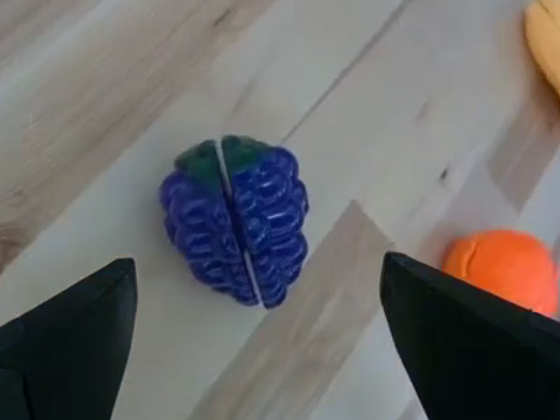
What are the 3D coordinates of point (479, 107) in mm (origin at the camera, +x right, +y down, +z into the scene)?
(105, -55, 268)

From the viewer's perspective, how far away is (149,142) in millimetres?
171

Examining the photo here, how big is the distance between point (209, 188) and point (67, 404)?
8.2 centimetres

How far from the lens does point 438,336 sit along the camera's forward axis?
3.47 inches

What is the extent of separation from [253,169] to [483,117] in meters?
0.176

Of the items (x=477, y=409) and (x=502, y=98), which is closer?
(x=477, y=409)

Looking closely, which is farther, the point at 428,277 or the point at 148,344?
the point at 148,344

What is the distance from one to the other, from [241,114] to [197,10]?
0.145 feet

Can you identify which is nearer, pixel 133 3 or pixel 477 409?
pixel 477 409

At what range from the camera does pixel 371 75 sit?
0.229 metres

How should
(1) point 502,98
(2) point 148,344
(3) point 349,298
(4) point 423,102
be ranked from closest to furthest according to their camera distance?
1. (2) point 148,344
2. (3) point 349,298
3. (4) point 423,102
4. (1) point 502,98

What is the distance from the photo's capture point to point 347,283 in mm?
220

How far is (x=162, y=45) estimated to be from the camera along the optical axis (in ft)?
0.570

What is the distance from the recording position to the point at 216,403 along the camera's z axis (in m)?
0.185

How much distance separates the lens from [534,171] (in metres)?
0.293

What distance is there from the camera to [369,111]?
22.8 cm

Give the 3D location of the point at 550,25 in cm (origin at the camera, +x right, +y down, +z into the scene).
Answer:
(14.5, -10.1, 27.4)

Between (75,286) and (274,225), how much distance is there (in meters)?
0.074

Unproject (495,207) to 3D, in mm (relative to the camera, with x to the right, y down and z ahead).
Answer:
(115, -2, 274)

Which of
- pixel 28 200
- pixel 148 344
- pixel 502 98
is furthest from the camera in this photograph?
pixel 502 98

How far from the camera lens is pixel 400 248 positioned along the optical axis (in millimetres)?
237

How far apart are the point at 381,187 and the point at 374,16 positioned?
3.21 inches

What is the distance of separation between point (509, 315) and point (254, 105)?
13.8 centimetres
